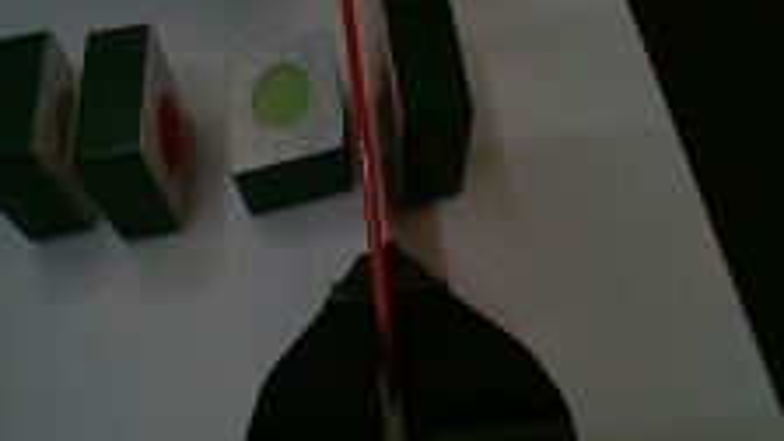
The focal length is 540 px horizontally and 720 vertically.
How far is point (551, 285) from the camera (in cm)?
15.3
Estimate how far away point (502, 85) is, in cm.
18.3
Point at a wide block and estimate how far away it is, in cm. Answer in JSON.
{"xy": [285, 99], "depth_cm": 15.3}
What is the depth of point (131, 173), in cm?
14.3
